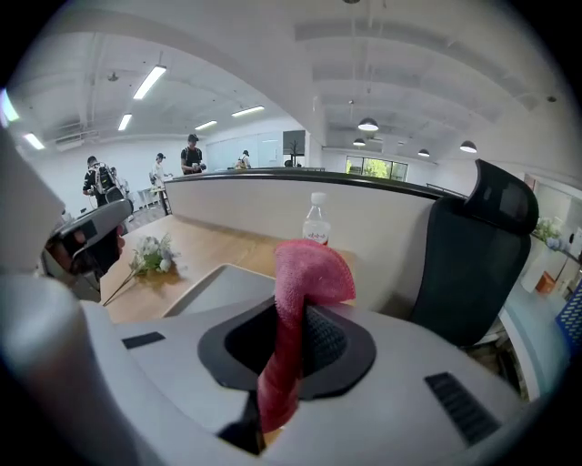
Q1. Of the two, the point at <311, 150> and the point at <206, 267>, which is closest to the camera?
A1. point at <206, 267>

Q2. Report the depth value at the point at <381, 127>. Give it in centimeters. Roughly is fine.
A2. 424

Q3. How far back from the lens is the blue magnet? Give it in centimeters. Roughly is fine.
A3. No blue magnet in view

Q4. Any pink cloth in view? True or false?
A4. True

